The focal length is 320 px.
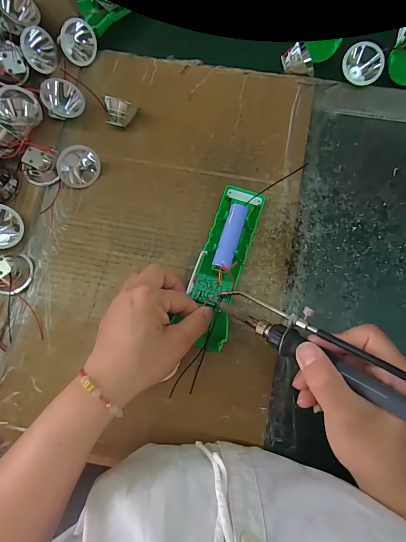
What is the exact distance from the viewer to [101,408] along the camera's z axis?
21.6 cm

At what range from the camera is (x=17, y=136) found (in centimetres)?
33.0

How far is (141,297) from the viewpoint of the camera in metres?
0.25

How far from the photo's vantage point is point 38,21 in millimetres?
327

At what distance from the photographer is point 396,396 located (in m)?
0.21

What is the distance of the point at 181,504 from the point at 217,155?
0.30m

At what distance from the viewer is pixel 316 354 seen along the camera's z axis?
0.22m

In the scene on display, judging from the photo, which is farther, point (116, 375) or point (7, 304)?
point (7, 304)

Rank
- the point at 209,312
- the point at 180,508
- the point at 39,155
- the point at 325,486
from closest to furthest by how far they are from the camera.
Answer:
the point at 180,508 < the point at 325,486 < the point at 209,312 < the point at 39,155

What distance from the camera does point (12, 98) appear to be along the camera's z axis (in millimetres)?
324

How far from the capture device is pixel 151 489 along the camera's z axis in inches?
8.35

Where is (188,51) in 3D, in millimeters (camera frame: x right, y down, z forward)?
(-21, -313, 464)

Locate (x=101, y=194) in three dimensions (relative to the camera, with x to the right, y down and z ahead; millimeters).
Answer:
(-108, -82, 346)

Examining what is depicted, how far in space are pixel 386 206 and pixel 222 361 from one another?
226 millimetres

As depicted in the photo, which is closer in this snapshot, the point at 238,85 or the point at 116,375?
the point at 116,375

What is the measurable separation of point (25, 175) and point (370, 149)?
36.2 centimetres

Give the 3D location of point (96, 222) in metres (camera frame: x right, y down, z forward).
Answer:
(-0.112, -0.051, 0.340)

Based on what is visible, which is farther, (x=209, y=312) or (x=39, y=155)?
(x=39, y=155)

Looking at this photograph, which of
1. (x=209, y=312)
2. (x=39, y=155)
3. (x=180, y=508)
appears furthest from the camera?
(x=39, y=155)

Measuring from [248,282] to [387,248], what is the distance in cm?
14.3

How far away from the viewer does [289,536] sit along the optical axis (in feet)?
0.61

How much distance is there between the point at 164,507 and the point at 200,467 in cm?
3.9

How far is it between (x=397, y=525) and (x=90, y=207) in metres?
0.35
